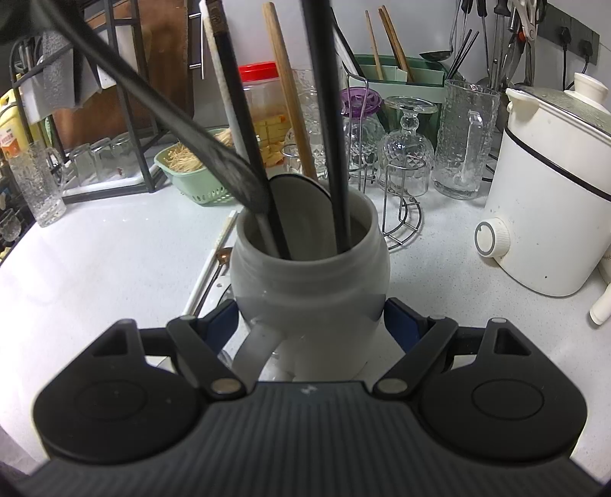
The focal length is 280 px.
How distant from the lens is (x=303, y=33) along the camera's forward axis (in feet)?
1.20

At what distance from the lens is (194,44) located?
35.0 cm

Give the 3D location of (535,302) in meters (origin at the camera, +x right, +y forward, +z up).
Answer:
(0.210, 0.194, -0.058)

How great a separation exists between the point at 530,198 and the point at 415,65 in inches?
11.66

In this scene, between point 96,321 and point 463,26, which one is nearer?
point 96,321

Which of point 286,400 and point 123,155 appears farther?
point 123,155

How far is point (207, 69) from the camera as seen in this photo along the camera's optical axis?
37.4 cm

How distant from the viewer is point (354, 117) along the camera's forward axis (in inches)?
10.55

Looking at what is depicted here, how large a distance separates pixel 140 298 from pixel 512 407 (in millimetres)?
261

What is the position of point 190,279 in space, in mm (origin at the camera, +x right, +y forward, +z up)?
(-106, 234, -36)

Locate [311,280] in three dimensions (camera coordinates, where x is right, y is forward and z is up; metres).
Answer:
(0.001, 0.086, -0.013)

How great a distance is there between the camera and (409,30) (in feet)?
1.12

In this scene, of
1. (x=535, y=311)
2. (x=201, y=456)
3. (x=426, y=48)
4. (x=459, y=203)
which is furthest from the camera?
(x=426, y=48)

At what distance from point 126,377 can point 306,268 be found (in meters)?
0.06

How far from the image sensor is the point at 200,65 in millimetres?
362

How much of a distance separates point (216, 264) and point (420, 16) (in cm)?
47.2

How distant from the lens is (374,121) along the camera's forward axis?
0.27m

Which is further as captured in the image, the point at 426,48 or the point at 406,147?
the point at 426,48

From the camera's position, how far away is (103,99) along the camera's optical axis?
336 millimetres

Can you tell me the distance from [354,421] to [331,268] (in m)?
0.05

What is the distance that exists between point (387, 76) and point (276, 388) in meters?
0.41

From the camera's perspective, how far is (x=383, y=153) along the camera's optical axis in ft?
0.93

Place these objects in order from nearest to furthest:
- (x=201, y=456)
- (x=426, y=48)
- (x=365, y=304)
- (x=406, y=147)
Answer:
1. (x=201, y=456)
2. (x=365, y=304)
3. (x=406, y=147)
4. (x=426, y=48)
